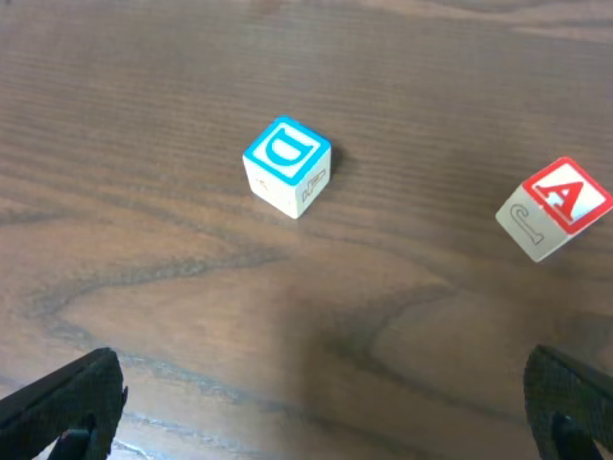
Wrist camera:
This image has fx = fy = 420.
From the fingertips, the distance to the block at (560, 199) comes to fourteen centimetres.
